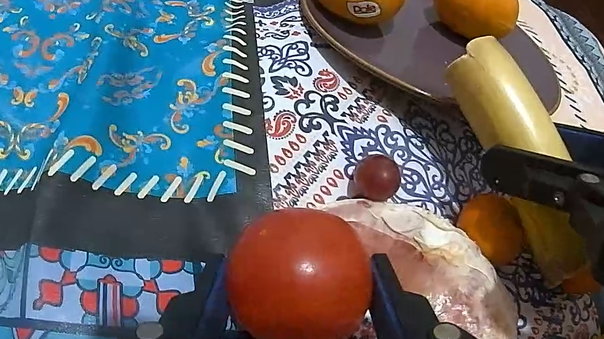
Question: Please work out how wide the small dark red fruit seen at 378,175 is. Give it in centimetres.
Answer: Roughly 2.0 cm.

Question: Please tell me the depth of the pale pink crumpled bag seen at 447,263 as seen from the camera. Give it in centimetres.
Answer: Roughly 12.8 cm.

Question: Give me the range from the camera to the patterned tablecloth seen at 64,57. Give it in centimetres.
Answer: Roughly 15.3 cm.

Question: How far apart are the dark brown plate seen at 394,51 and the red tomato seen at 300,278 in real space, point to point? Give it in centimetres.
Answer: Roughly 17.2 cm.

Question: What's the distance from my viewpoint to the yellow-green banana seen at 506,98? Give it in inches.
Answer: Roughly 5.1 in.

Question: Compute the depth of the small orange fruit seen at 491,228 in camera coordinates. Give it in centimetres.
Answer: Roughly 13.8 cm.

